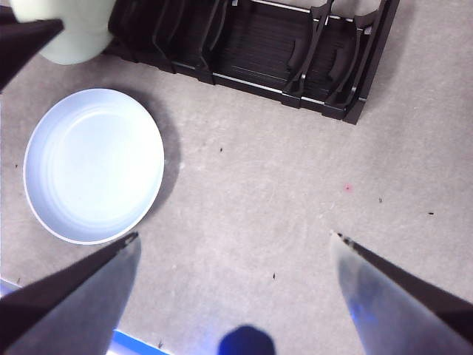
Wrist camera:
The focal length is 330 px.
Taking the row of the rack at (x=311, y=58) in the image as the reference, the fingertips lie below it.
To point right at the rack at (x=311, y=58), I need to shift 7.6 cm to the right and 6.0 cm up.
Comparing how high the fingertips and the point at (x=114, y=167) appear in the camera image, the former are lower.
